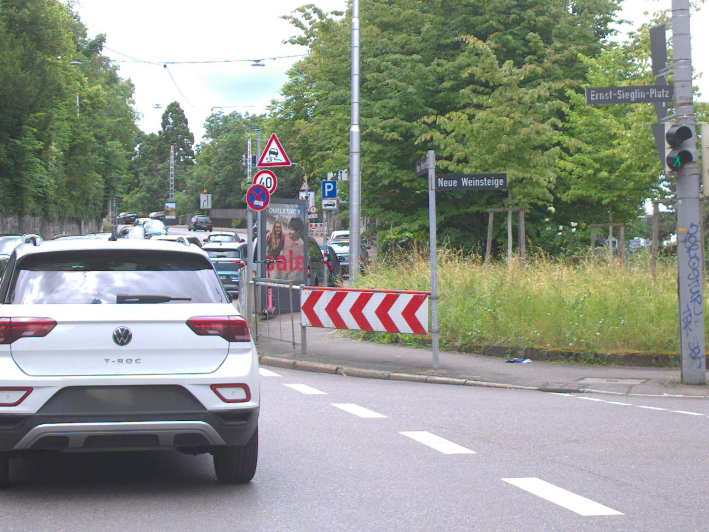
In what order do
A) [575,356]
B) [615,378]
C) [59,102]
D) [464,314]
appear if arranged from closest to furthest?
[615,378], [575,356], [464,314], [59,102]

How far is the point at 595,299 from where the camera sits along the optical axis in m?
22.0

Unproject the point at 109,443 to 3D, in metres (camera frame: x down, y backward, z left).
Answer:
(0.98, -8.67, 1.35)

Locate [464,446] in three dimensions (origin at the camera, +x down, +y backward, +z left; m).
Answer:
(1.38, -12.20, -0.85)

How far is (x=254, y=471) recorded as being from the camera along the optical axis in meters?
9.28

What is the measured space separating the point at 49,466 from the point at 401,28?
32850 millimetres

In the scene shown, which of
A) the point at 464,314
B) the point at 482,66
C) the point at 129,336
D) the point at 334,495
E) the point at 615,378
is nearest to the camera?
the point at 129,336

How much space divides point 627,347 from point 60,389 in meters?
13.6

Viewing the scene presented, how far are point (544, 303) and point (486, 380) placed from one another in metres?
3.32

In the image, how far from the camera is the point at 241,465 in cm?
958

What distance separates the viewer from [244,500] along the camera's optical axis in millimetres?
9529

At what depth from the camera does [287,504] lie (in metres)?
9.26

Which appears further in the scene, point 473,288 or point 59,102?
point 59,102

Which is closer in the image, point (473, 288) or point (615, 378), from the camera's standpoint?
point (615, 378)

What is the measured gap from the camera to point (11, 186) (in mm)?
65347

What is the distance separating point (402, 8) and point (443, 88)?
7.39ft

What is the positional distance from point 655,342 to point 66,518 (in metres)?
13.5

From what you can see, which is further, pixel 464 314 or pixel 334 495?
pixel 464 314

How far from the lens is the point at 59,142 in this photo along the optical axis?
73.3 metres

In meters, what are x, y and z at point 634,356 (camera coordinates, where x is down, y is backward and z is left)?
(1.19, -21.00, -3.71)

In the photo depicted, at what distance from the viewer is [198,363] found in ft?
29.0

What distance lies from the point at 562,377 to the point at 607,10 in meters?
19.1

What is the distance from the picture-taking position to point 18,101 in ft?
213
